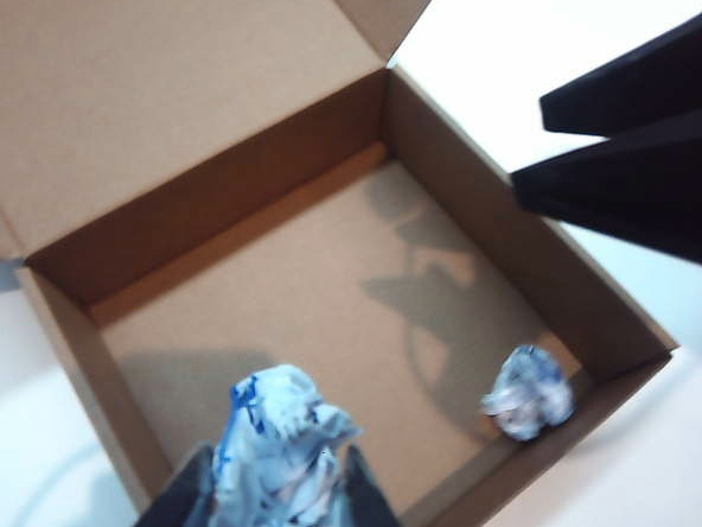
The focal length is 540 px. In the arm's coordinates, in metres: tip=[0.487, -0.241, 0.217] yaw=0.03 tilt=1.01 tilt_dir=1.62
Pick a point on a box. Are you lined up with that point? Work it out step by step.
Box: pixel (229, 196)
Going straight down, the gripper lands at: (319, 516)
Error right in the picture: about -0.051 m
Error up in the picture: about 0.148 m
Picture right, in the arm's axes = (cos(yaw), sin(yaw)) = (cos(0.03), sin(0.03)) = (1.000, 0.030)
Picture up, in the arm's axes = (-sin(yaw), cos(yaw)) = (-0.030, 1.000)
Move = error right * picture right + error up * picture up = -0.051 * (1.000, 0.030) + 0.148 * (-0.030, 1.000) = (-0.055, 0.146) m
Goal = tip + move = (0.487, -0.241) + (-0.055, 0.146) = (0.432, -0.095) m
Distance to move = sqrt((-0.055)^2 + 0.146^2) = 0.156 m
Lined up (within 0.02 m)? 0.156 >= 0.02, so no
